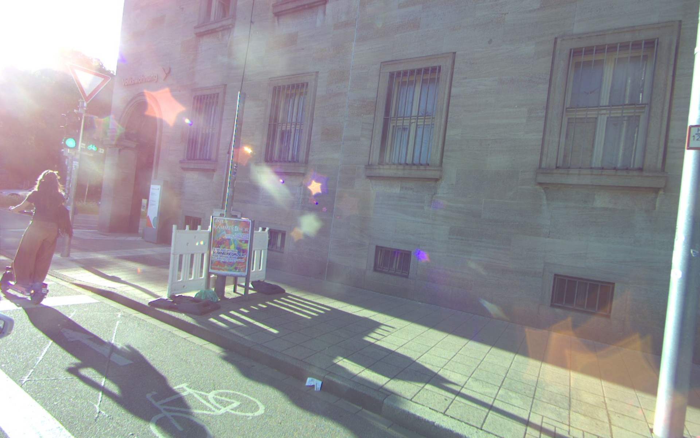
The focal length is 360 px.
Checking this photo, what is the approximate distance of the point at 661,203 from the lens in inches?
208

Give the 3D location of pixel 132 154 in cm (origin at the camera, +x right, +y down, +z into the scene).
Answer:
(-845, -276, 1391)

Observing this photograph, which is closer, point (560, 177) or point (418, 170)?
point (560, 177)

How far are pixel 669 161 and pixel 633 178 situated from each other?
1.68ft

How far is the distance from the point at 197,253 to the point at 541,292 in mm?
5590

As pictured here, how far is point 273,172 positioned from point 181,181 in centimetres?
398

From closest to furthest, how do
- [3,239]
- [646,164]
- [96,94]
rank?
1. [646,164]
2. [96,94]
3. [3,239]

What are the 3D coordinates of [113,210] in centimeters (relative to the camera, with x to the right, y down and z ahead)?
(-897, -68, 1356)

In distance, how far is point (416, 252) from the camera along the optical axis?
23.6 ft

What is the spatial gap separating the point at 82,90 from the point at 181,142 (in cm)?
344

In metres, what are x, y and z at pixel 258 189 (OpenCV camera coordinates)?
(-2.49, -1.01, 9.59)

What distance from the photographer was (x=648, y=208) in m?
5.37

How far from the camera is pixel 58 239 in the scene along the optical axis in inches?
198

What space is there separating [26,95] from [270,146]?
37.5 meters

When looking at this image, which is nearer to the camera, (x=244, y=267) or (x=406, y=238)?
(x=244, y=267)

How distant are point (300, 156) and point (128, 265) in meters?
4.55

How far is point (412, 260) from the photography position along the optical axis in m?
7.23

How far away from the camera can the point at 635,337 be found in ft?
17.5

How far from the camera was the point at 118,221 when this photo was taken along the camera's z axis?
13.7 metres

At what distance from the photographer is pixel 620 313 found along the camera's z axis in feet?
17.9

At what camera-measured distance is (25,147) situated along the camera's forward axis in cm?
3429

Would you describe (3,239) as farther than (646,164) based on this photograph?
Yes

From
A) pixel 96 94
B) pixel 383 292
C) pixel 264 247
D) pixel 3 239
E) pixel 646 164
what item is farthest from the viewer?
pixel 3 239
